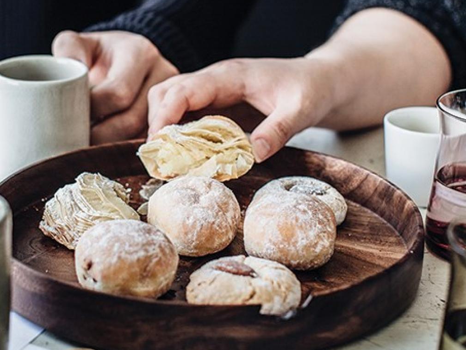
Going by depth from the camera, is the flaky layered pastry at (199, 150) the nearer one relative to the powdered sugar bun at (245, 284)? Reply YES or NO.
NO

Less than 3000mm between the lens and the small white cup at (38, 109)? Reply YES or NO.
YES

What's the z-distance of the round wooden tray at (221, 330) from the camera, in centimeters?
about 90.6cm

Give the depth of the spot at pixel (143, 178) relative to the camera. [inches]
about 45.7in

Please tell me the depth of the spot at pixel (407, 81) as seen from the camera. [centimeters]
about 134.3cm

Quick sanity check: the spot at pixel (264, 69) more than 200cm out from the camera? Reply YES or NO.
NO

